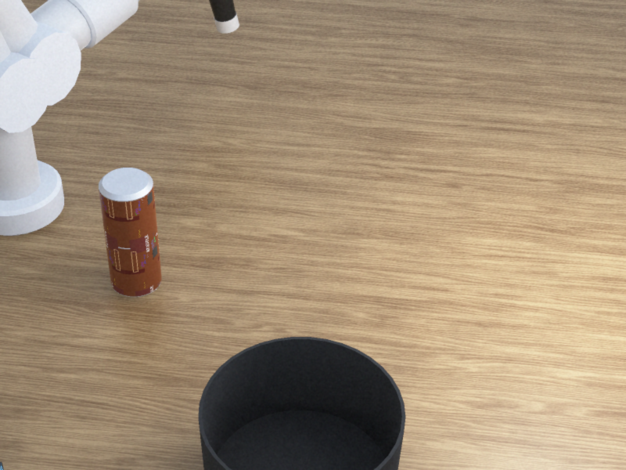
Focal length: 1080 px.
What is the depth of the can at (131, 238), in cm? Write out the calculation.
True size ~ 13.8 cm
Edge pixels: (123, 167), (138, 296)
Apparent size = sqrt((138 - 123)**2 + (296 - 167)**2) = 130 px
Depth = focal length * true size / apparent size = 1080 * 13.8 / 130 = 114.6 cm
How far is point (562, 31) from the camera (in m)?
1.578
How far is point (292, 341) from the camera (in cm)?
95.3
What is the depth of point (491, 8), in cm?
162.9
